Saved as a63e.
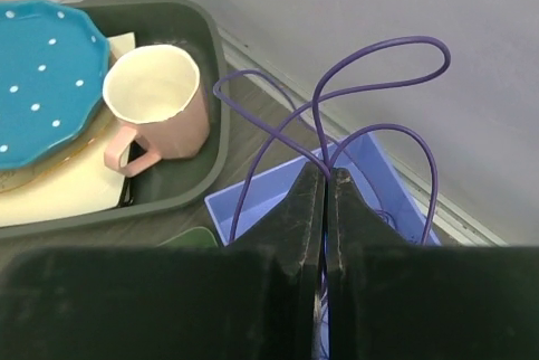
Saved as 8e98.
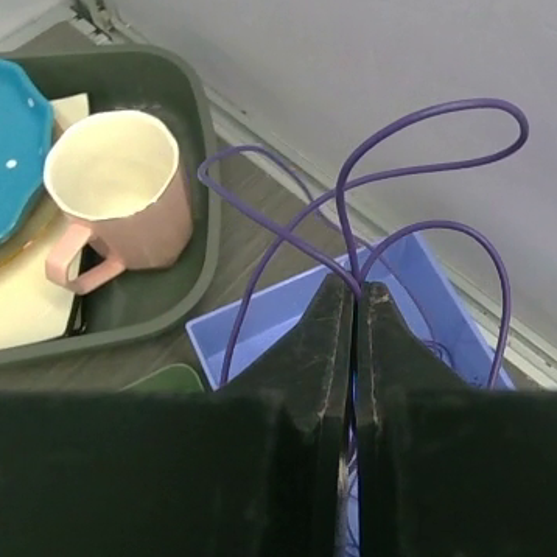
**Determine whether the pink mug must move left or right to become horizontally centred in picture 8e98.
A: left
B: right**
B

